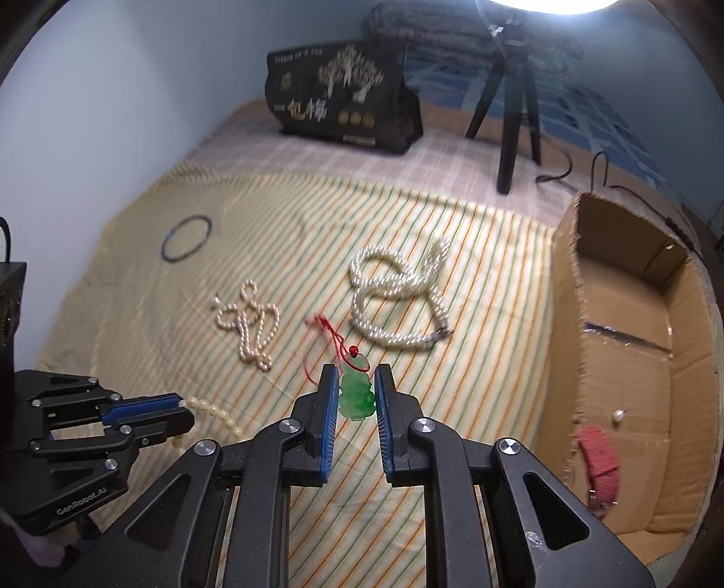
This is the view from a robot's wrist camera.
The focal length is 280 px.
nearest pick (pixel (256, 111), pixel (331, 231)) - pixel (331, 231)
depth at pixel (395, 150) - 30.5 cm
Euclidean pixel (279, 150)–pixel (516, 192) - 31.6 cm
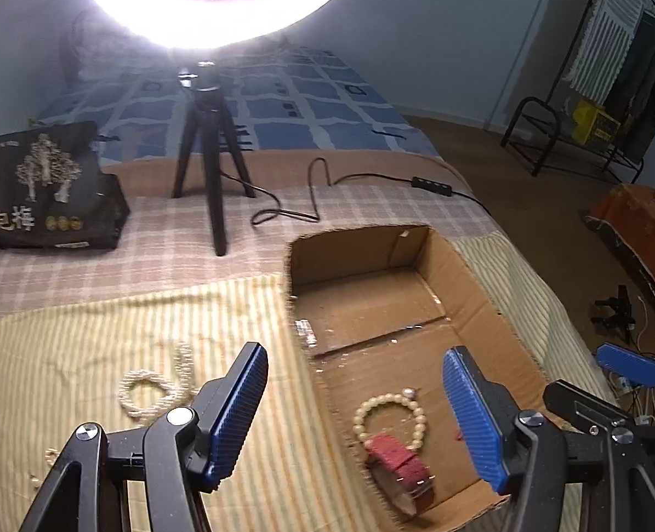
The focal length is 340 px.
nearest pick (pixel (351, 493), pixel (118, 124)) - pixel (351, 493)
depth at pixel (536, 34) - 137.4 cm
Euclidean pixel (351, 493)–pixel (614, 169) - 337.9 cm
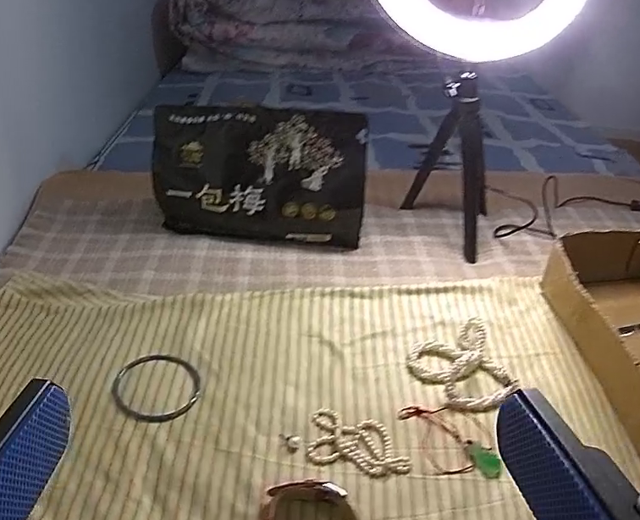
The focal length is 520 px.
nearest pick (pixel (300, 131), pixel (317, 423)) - pixel (317, 423)
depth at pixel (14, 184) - 56.6 cm
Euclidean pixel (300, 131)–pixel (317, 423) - 29.7 cm
